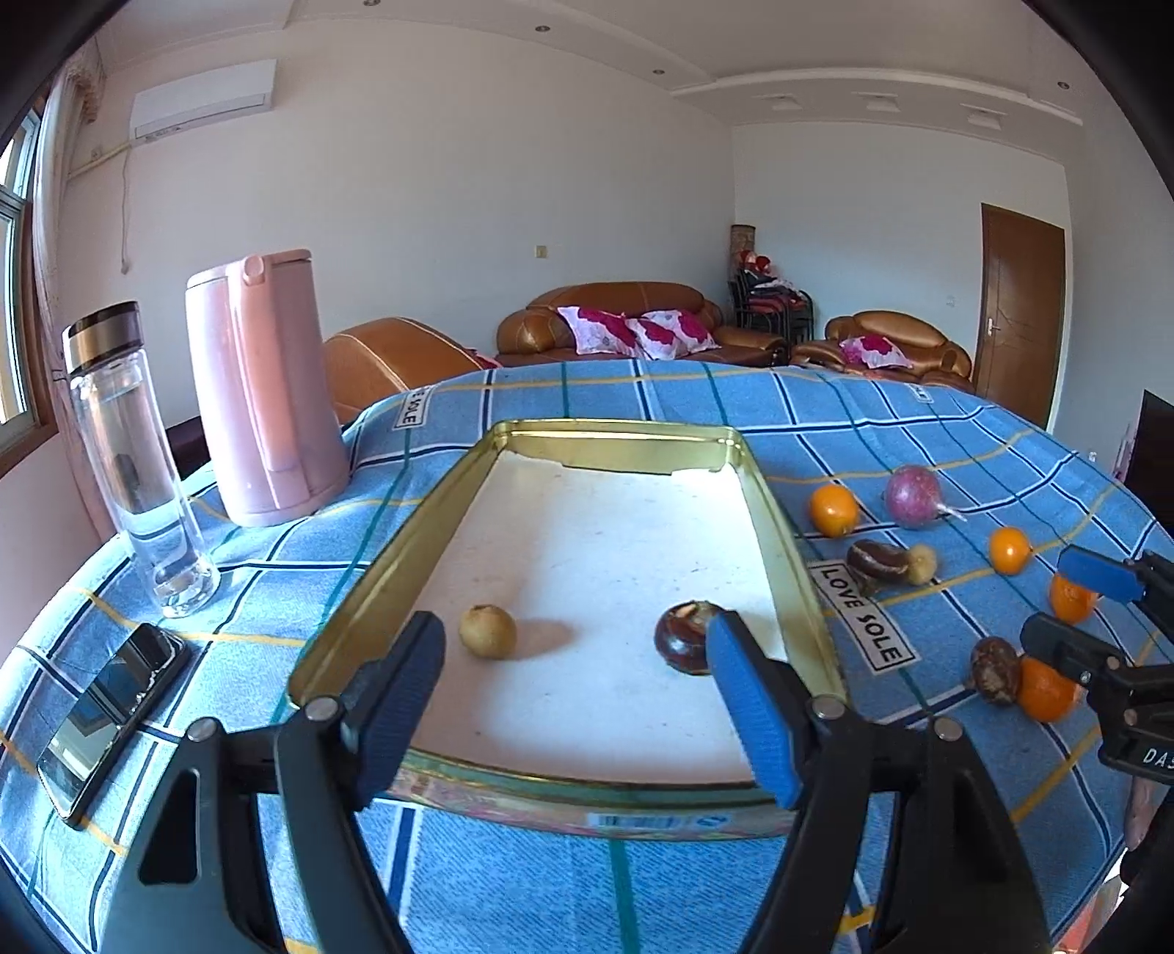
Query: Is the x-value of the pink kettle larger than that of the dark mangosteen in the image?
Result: no
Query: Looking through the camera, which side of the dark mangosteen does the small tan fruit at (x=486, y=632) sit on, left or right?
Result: left
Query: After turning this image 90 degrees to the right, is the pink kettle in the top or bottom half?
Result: top
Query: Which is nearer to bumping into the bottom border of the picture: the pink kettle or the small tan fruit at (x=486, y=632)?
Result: the small tan fruit
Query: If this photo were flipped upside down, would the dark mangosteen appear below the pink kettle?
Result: no
